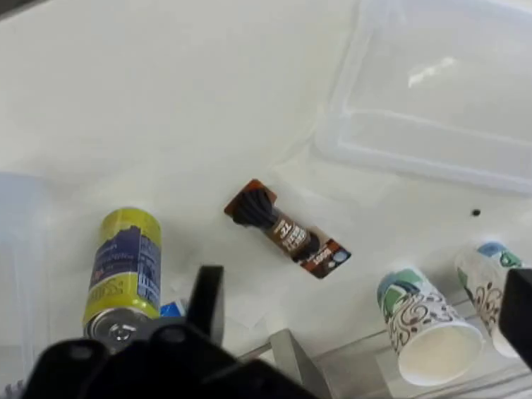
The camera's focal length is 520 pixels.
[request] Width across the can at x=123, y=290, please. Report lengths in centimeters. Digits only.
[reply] 5.5
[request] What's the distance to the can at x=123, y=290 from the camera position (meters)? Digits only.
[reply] 0.386
